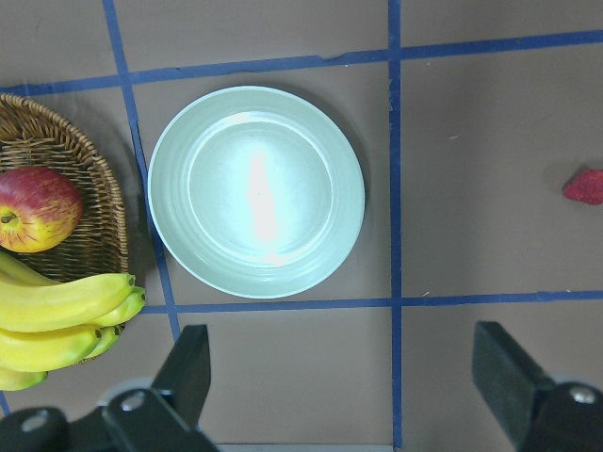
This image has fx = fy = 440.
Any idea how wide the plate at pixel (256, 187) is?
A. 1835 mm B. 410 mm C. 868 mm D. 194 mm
D

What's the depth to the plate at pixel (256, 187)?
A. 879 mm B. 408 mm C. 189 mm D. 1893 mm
B

